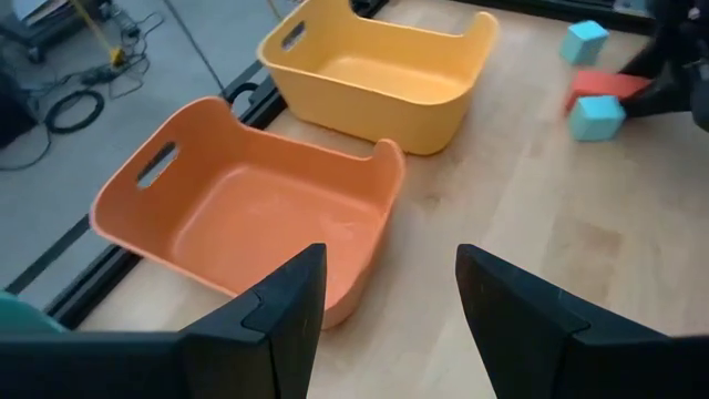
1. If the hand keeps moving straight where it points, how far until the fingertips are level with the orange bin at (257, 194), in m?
0.225 metres
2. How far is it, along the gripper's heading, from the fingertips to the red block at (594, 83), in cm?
26.1 centimetres
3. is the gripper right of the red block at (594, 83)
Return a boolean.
False
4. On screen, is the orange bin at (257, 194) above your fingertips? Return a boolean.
True
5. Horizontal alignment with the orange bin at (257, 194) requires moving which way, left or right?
Left
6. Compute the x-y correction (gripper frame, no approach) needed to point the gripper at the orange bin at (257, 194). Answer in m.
Left 0.105 metres, then down 0.053 metres
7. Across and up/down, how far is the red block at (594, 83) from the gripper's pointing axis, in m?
Right 0.214 metres, then up 0.047 metres
